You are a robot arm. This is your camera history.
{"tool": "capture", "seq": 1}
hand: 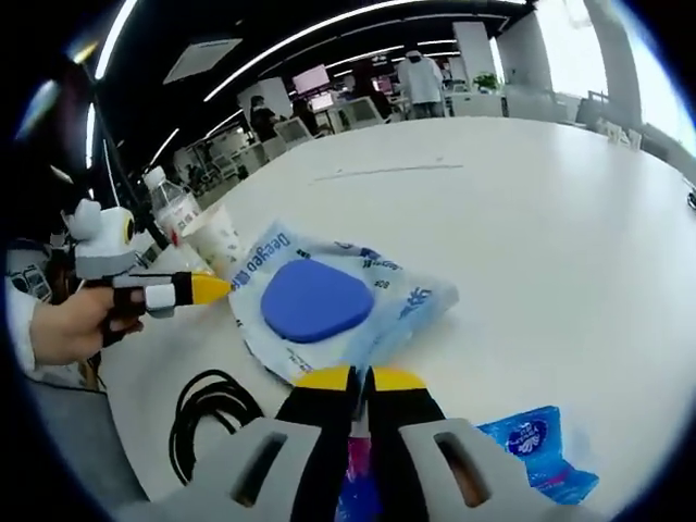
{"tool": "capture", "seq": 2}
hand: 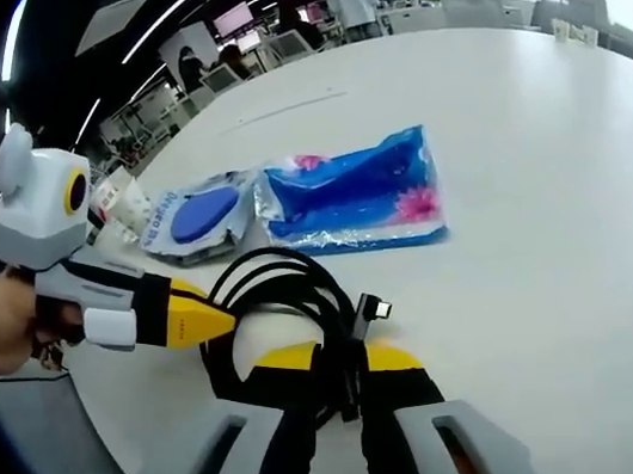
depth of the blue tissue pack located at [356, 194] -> 0.179 meters.
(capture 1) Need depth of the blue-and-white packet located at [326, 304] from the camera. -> 0.172 meters.
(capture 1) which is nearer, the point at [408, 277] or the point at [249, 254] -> The point at [408, 277].
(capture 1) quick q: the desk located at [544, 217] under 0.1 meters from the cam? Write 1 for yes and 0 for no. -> 0
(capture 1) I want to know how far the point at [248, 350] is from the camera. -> 0.167 meters.
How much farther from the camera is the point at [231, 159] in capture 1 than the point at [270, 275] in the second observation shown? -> 3.630 meters.
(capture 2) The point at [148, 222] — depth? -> 0.305 meters.
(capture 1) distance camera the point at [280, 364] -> 0.143 meters.
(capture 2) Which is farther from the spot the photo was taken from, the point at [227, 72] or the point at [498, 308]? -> The point at [227, 72].
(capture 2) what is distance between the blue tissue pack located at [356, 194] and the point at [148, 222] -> 0.298 meters.
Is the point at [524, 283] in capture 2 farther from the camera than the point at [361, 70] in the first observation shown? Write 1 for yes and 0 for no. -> 0
